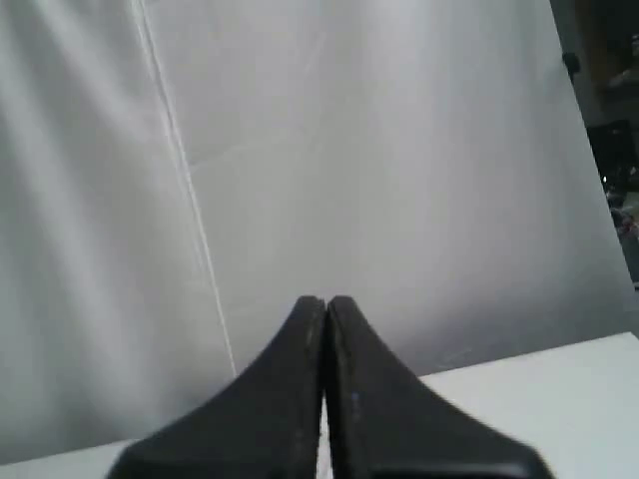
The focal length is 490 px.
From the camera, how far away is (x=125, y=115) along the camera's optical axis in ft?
2.712

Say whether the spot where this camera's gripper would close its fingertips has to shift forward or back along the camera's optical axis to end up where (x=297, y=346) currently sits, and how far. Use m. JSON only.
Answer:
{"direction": "back", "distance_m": 0.031}

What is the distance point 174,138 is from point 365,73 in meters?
0.335

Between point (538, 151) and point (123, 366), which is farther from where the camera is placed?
point (123, 366)

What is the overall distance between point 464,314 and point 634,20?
3.263 metres

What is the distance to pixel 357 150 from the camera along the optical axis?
79.1 cm

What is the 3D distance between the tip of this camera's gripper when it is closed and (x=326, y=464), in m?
0.523

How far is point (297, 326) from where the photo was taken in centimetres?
9.8

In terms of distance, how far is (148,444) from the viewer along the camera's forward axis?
2.24 inches

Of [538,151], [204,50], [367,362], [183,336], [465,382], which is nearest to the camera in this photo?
[367,362]

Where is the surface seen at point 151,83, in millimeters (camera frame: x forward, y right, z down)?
(818, -277, -226)

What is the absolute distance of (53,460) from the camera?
824 millimetres

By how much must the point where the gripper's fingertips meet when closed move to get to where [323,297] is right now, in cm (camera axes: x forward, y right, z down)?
(71.4, 0.7, 9.9)

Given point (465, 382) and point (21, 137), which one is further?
point (21, 137)

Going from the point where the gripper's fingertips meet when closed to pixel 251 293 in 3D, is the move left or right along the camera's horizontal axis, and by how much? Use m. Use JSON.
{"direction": "left", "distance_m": 0.120}

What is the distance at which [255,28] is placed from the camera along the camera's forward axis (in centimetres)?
78.6

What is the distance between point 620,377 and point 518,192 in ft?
0.953

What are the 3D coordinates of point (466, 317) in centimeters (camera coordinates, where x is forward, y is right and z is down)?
(79.6, 23.8, 15.8)

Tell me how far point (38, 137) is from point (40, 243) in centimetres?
18.4

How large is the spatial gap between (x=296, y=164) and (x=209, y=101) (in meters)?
0.177

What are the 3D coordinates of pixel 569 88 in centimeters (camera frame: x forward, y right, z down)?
(71.5, 36.0, -18.9)

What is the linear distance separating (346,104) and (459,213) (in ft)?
0.813

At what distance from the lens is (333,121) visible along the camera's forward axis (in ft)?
2.591

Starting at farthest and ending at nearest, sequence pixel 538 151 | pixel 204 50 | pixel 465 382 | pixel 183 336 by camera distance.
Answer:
pixel 183 336 > pixel 204 50 > pixel 538 151 > pixel 465 382

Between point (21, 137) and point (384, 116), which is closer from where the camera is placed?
point (384, 116)

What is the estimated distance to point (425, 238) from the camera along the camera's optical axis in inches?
31.18

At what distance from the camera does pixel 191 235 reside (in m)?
0.852
